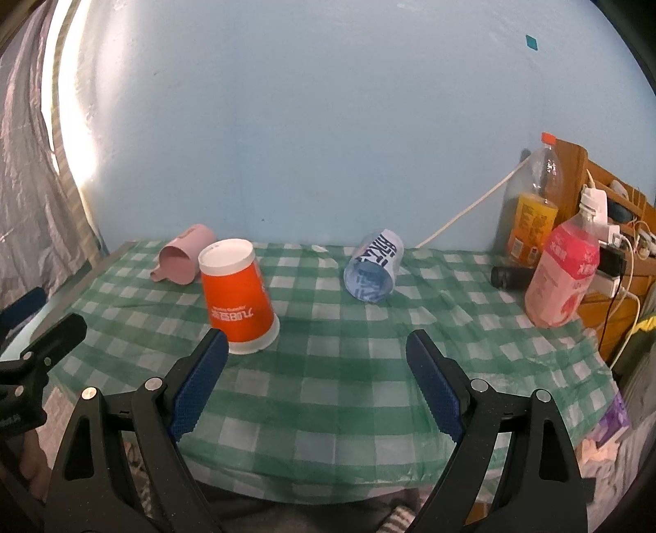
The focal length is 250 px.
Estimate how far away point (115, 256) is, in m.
0.467
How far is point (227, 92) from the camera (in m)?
0.350
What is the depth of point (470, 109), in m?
0.315
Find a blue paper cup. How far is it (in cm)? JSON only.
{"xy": [375, 267], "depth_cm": 31.0}
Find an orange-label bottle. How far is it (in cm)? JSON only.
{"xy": [531, 205], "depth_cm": 31.4}
